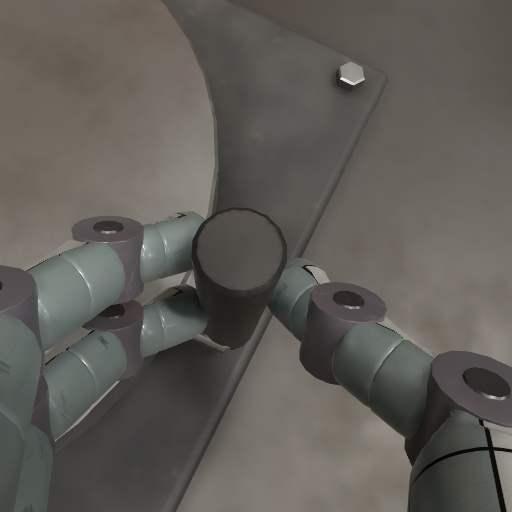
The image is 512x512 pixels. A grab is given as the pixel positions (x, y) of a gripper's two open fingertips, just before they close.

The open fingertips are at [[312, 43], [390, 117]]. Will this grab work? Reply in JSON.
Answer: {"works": true}

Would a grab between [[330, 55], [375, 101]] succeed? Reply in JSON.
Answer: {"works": true}

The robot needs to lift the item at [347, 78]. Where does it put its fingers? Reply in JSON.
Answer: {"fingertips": [[316, 67], [382, 93]]}

